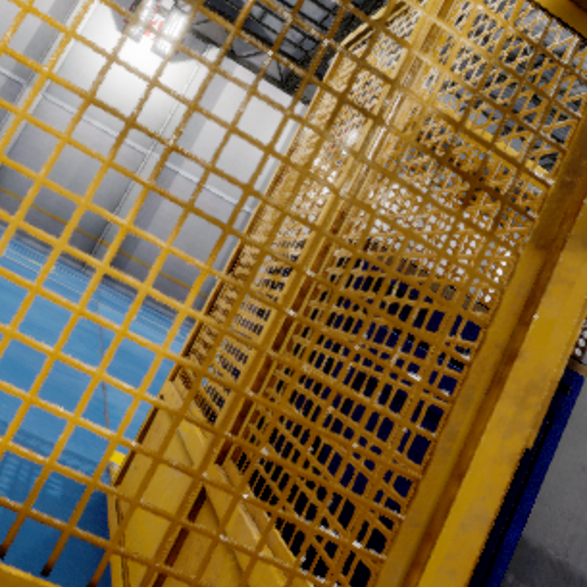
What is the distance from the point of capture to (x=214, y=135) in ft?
61.3

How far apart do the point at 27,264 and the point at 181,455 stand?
391 inches

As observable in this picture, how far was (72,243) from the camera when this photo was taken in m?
17.6

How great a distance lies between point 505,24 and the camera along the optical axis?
773 mm

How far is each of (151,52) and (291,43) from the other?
14.2 feet

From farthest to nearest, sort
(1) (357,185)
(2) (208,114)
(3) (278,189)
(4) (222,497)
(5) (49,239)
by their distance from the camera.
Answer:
(3) (278,189)
(1) (357,185)
(4) (222,497)
(2) (208,114)
(5) (49,239)

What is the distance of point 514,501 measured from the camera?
74.8 inches

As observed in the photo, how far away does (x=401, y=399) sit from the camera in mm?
1764

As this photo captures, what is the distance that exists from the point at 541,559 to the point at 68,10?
1871 cm

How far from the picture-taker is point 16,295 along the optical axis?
653cm

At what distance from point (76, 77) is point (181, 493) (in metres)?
18.1

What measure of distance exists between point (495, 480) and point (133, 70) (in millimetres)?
630

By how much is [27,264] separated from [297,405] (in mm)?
10408

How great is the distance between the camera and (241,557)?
4.17ft

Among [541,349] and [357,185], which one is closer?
[541,349]

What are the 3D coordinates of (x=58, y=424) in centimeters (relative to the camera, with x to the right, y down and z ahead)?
(-119, 64, 312)

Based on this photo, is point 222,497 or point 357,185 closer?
point 222,497

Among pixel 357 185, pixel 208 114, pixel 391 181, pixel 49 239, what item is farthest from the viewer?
pixel 357 185

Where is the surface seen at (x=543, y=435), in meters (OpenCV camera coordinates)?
(0.71, 0.39, 1.91)

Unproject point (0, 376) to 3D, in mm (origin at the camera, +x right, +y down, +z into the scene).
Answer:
(-1629, 441, 3373)

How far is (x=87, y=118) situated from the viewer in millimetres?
17432

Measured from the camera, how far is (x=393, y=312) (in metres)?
1.71

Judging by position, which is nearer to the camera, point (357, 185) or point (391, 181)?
point (391, 181)
